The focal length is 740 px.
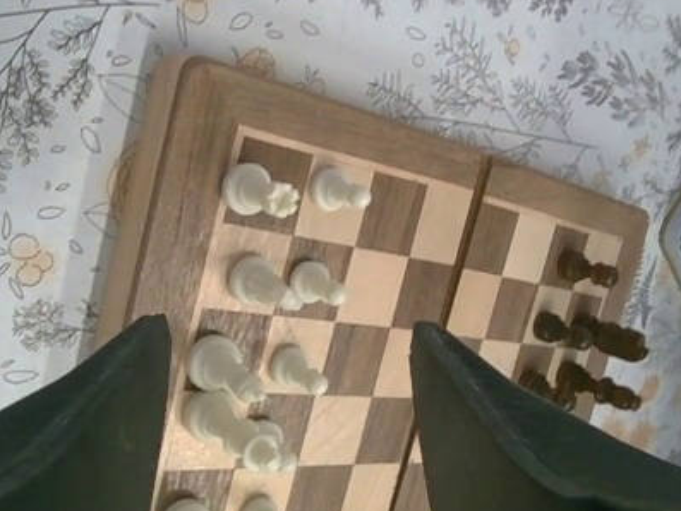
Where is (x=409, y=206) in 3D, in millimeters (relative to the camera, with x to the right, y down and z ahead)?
(27, -20, 302)

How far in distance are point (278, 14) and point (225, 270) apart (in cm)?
9.9

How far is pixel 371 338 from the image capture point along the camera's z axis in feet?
1.005

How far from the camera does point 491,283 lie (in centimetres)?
34.6

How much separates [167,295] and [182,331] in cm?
1.5

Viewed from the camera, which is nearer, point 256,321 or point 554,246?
point 256,321

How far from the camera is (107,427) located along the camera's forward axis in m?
0.097

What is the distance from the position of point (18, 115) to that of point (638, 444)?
459 mm

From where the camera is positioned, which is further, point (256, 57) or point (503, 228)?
point (503, 228)

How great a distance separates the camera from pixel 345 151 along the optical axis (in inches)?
10.88

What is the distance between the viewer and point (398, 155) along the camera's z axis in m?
0.292

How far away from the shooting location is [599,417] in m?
0.479

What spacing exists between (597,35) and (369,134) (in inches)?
7.22

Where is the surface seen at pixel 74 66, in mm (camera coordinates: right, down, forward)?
(-87, -62, 234)

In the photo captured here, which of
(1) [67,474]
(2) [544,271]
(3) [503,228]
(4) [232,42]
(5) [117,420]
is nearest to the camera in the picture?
(1) [67,474]

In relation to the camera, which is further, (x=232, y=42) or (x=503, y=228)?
(x=503, y=228)

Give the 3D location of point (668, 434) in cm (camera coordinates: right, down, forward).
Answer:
(23.6, 12.9, 54.5)

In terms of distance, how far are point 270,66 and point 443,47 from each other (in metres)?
0.091

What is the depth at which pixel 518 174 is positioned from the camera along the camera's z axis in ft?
1.112

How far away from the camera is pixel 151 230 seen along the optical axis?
23.8 cm

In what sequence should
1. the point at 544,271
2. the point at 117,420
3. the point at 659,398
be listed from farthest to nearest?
the point at 659,398 > the point at 544,271 > the point at 117,420

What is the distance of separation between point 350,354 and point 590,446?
21.8 cm

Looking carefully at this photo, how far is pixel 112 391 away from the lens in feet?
0.330
